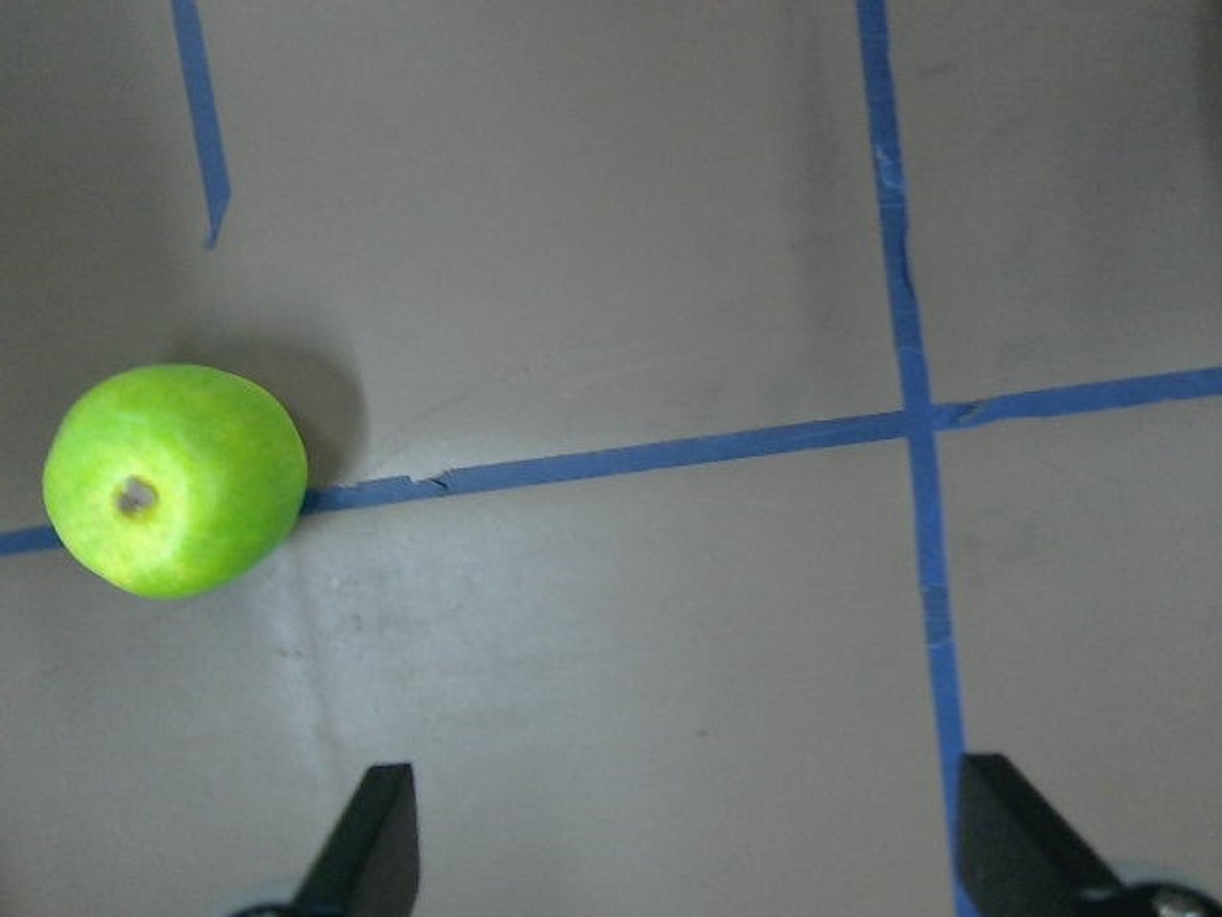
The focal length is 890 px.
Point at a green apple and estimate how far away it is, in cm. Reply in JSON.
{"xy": [176, 463], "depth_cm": 28.0}
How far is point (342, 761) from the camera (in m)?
0.356
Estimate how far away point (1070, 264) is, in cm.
31.0
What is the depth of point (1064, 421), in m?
0.317
